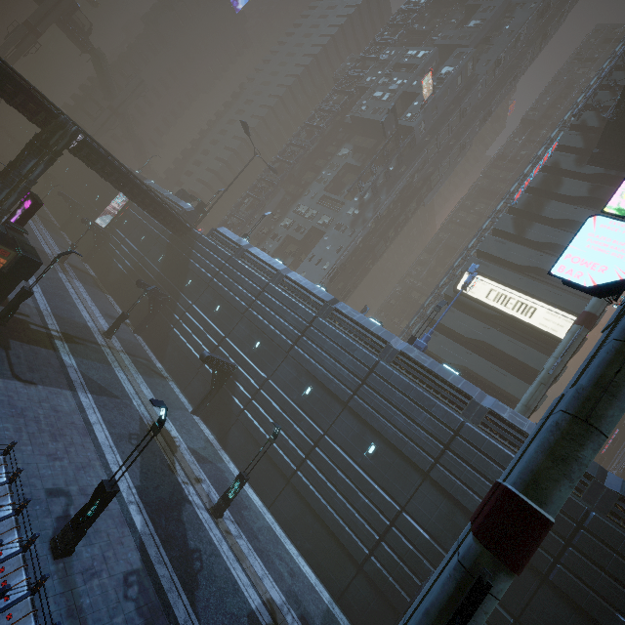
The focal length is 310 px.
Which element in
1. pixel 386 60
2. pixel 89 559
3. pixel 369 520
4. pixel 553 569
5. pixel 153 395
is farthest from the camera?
pixel 386 60

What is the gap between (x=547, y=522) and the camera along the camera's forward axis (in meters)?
5.41

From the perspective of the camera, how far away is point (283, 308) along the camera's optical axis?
25500 millimetres

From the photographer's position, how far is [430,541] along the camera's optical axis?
15977 mm

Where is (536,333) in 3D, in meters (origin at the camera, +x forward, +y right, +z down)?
(28.11, 20.16, 1.89)

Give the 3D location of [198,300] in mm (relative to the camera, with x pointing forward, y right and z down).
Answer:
(30172, -10984, -1179)

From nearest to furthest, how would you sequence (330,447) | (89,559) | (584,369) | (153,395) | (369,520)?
(584,369) → (89,559) → (369,520) → (330,447) → (153,395)

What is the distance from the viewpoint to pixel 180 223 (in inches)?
1318

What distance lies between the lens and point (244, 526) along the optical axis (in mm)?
16953

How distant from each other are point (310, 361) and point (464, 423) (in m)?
10.4

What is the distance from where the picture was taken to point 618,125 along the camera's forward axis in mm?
27094

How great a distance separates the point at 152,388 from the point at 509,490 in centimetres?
2386

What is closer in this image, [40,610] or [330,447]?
[40,610]

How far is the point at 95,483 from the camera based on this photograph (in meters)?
12.9

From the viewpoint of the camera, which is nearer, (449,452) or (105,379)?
(449,452)

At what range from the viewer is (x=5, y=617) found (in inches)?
293

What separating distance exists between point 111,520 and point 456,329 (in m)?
29.5

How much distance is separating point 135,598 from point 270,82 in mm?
85159

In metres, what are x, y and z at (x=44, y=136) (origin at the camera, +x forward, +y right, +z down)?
(25.41, -21.79, -14.33)

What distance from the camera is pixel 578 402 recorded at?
586 cm

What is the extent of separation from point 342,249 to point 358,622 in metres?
36.9

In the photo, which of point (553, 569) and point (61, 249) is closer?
point (553, 569)

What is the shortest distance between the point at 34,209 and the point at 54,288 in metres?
7.67
